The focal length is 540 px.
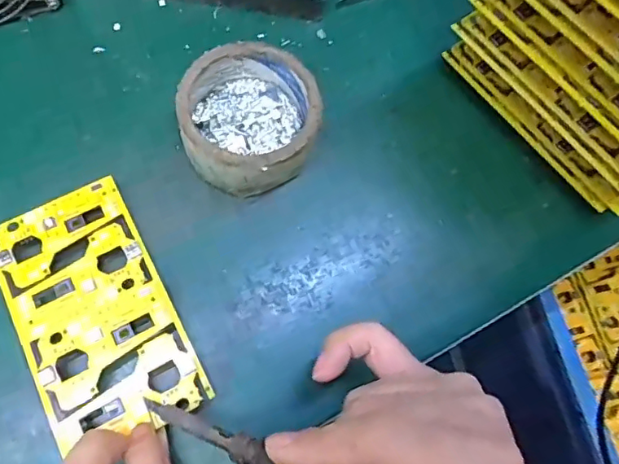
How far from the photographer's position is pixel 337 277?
33.6 centimetres

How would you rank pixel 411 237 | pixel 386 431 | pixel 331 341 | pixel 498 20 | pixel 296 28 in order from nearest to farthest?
1. pixel 386 431
2. pixel 331 341
3. pixel 498 20
4. pixel 411 237
5. pixel 296 28

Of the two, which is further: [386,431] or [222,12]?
[222,12]

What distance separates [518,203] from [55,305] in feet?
0.961

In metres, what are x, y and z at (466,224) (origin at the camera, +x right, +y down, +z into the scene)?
(0.099, -0.007, 0.363)

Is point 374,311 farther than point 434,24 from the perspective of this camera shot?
No

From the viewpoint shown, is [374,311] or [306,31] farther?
[306,31]

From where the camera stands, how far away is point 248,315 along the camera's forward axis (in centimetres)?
31.9

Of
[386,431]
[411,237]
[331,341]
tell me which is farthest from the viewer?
[411,237]

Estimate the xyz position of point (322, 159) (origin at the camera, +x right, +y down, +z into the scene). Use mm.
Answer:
(8, -49, 358)

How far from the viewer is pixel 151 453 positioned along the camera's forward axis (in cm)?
24.9

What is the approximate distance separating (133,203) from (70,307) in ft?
0.243

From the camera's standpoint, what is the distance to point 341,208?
1.149 ft

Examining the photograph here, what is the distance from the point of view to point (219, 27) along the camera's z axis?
0.374 metres

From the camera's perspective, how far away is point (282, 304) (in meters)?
0.325

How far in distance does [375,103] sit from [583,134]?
0.410 ft

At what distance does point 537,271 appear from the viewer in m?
0.363

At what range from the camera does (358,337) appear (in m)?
0.277

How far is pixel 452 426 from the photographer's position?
0.226 metres

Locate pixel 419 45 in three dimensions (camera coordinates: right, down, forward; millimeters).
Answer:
(79, -138, 396)

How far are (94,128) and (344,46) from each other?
185 mm

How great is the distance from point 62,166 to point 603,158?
0.324 metres
